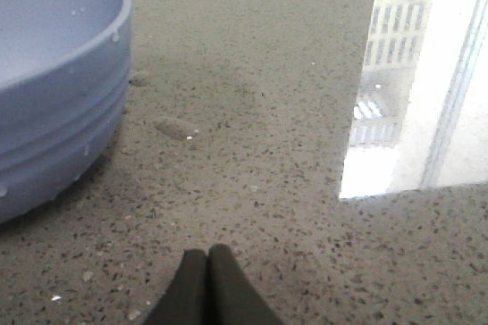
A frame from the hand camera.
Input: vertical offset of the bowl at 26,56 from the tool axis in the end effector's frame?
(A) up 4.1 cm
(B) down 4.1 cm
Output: (A)
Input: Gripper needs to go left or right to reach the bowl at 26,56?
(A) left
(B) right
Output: (A)
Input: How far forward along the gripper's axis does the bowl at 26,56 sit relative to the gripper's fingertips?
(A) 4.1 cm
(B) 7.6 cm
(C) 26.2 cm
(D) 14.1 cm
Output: (D)
